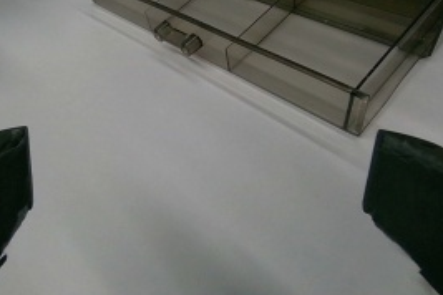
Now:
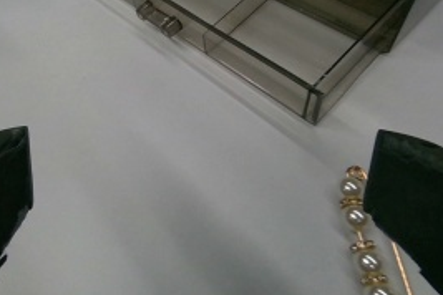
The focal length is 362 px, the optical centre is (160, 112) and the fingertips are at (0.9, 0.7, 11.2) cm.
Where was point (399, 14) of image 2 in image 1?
[437, 13]
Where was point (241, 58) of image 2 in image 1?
[268, 73]
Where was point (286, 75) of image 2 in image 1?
[322, 80]
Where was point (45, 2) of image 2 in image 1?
[60, 33]
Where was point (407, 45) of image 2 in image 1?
out of view
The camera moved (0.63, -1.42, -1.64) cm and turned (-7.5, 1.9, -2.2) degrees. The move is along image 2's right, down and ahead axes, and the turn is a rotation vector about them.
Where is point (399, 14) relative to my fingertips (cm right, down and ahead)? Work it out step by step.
In image 1: (437, 13)
Lens distortion: small
Without the rotation = (437, 13) rotated by (7.5, -1.9, 2.2) degrees = (434, -26)
Shift in y = -26 - 14 = -40 px
Pixels from centre = -26 - 112 = -138 px
Depth = (focal length * move down - pixels from centre * move ahead) / shift = (362 * (-1.42) - (-138) * (-1.64)) / (-40) = (-514.04 - 226.32) / (-40) = -740.36 / (-40) = 18.5 cm
Right of the camera = (x - centre x) * depth / focal length = (399 - 160) * 18.5 / 362 = 12.2 cm
Down from the camera = (y - centre y) * depth / focal length = (14 - 112) * 18.5 / 362 = -5.0 cm
Offset = (right, down, depth) - fingertips = (12.2, -5.0, 18.5) - (0.9, 0.7, 11.2) = (11.3, -5.7, 7.3) cm
If I closed now, would that point be between the fingertips? no
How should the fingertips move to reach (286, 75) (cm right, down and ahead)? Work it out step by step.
In image 1: (322, 80)
Lens distortion: small
Without the rotation = (322, 80) rotated by (7.5, -1.9, 2.2) degrees = (313, 38)
Shift in y = 38 - 75 = -37 px
Pixels from centre = 38 - 112 = -74 px
Depth = (focal length * move down - pixels from centre * move ahead) / shift = (362 * (-1.42) - (-74) * (-1.64)) / (-37) = (-514.04 - 121.36) / (-37) = -635.4 / (-37) = 17.2 cm
Right of the camera = (x - centre x) * depth / focal length = (286 - 160) * 17.2 / 362 = 6.0 cm
Down from the camera = (y - centre y) * depth / focal length = (75 - 112) * 17.2 / 362 = -1.8 cm
Offset = (right, down, depth) - fingertips = (6.0, -1.8, 17.2) - (0.9, 0.7, 11.2) = (5.1, -2.5, 6.0) cm
If I closed now, would that point be between the fingertips? no
